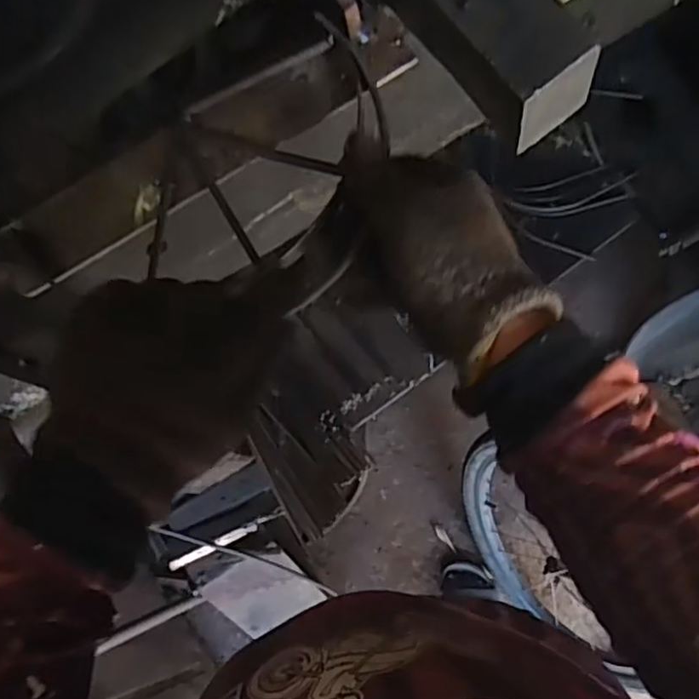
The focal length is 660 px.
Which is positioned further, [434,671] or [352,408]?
[352,408]

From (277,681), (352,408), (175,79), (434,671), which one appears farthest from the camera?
(352,408)

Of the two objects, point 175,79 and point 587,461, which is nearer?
point 587,461

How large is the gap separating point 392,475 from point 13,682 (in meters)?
1.047

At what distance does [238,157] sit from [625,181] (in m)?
0.712

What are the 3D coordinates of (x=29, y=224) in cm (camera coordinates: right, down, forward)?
(-19.4, -7.1, 43.9)

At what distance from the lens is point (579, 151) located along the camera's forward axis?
993 mm

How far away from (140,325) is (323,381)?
0.607 m

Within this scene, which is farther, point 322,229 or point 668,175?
point 668,175

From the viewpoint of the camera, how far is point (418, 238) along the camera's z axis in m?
0.343

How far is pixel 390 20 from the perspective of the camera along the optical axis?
430mm

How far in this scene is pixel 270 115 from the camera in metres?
0.429

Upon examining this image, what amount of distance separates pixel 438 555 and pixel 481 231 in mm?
1006

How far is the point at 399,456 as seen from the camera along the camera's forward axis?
1.295 m

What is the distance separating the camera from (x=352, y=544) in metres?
1.288

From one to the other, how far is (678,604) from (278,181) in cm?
42.3

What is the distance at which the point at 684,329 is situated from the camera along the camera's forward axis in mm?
1106

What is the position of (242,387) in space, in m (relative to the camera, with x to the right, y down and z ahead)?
(-0.056, 0.024, 0.358)

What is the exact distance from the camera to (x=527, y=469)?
0.336m

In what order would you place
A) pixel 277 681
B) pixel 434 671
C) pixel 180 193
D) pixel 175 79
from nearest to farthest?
1. pixel 434 671
2. pixel 277 681
3. pixel 180 193
4. pixel 175 79

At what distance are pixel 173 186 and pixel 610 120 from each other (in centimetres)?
79.6

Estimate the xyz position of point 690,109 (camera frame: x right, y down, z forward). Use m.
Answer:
(0.465, -0.314, 0.940)

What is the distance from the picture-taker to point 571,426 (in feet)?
1.016
